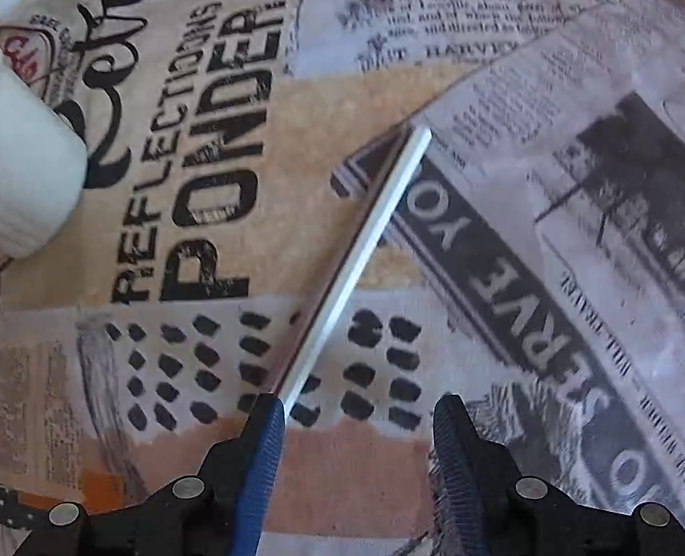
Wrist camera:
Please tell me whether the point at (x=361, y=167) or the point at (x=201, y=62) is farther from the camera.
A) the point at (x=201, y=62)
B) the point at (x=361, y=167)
A
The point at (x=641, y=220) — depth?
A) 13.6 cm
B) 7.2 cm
A
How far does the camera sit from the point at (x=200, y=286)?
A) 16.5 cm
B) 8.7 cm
A
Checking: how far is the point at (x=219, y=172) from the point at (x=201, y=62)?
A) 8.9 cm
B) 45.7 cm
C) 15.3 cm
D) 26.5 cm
A
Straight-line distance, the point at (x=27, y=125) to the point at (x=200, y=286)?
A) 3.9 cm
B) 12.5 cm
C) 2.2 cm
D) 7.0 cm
B
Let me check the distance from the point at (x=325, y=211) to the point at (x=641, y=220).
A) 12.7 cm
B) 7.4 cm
A
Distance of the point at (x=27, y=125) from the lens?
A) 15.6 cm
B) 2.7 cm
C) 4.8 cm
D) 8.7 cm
A
